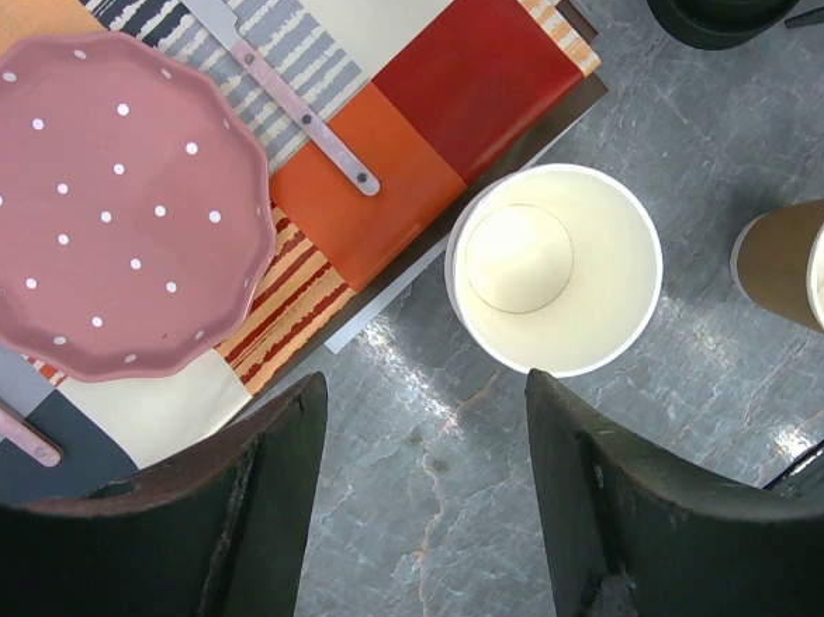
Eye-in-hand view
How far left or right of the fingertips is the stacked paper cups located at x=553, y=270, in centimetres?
Best guess: 7.1cm right.
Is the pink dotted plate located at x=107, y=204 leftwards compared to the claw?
Yes
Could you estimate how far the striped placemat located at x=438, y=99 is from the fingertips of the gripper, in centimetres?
Approximately 22.6cm.
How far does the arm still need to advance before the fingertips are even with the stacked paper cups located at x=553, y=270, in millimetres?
Approx. 138mm.
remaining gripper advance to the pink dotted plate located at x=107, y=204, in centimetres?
Roughly 17.4cm ahead of the tips.
